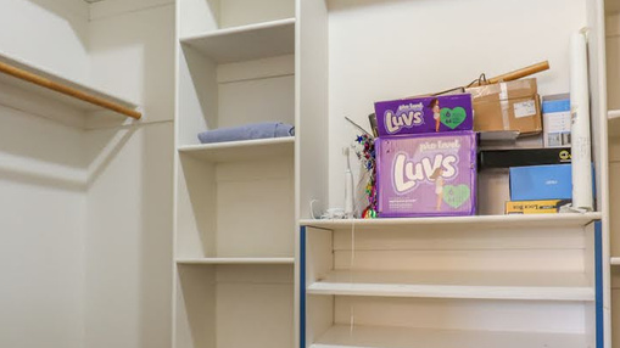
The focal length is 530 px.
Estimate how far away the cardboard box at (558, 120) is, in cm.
167.3
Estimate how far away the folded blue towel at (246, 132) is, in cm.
190.6
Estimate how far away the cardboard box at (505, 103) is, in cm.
174.3
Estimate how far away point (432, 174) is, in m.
1.70
